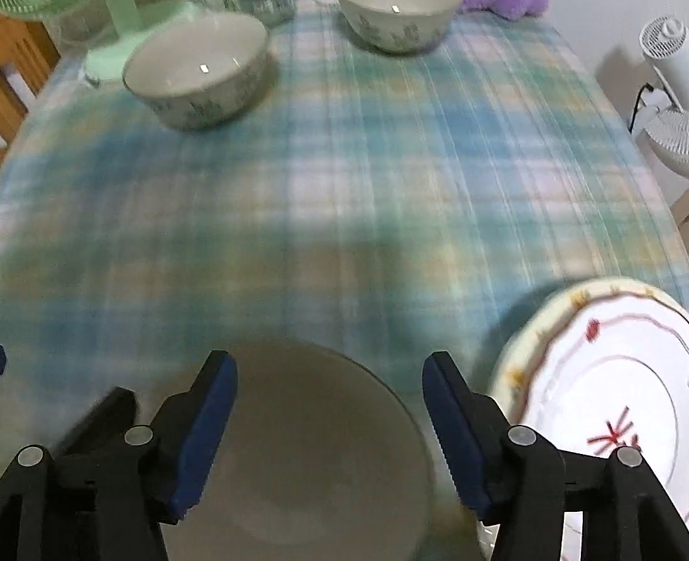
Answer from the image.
- How far from the camera would you say the spot at x=36, y=442 is?
[A] 9.1 cm [B] 19.6 cm
- B
- Depth reading at the spot at x=33, y=60?
[A] 39.1 cm [B] 56.7 cm
- A
- Checking: how far is the spot at x=139, y=456 from my camera right now?
[A] 3.5 cm [B] 6.6 cm
- B
- What's the distance to the spot at x=593, y=418 from the camera position?
[A] 5.7 cm [B] 10.2 cm [C] 33.0 cm [D] 18.4 cm
- D
- Determine whether the spot at x=165, y=12 or the spot at x=576, y=17 is closer to the camera.
[A] the spot at x=165, y=12 [B] the spot at x=576, y=17
- A
- The spot at x=229, y=129 — depth?
[A] 30.3 cm [B] 54.4 cm [C] 97.8 cm [D] 16.8 cm
- A
- Measure the straight-line distance from the spot at x=165, y=12 to the spot at x=229, y=129.
[A] 25.5 cm [B] 12.3 cm [C] 52.9 cm
- A
